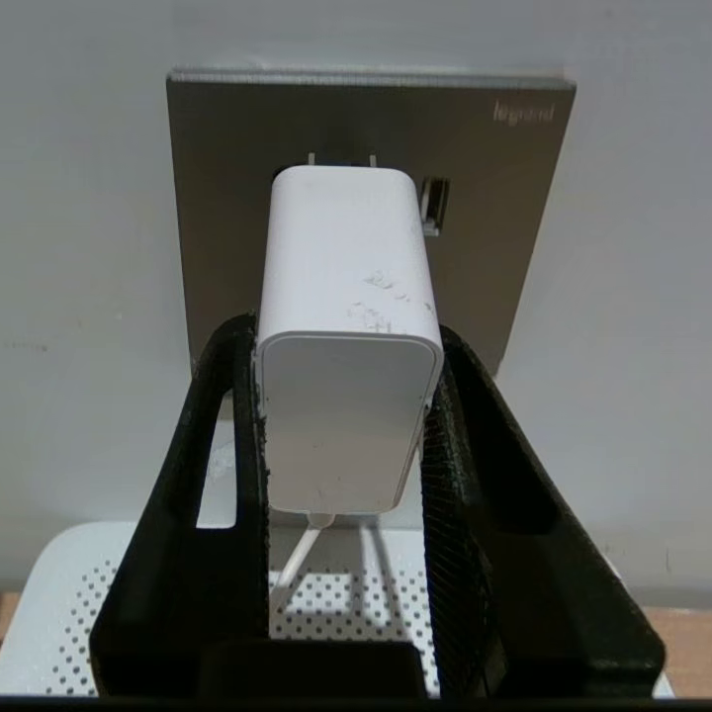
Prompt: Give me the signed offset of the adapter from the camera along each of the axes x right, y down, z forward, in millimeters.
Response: (11, -1, 104)

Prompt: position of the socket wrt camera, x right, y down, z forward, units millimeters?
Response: (-9, -38, 146)

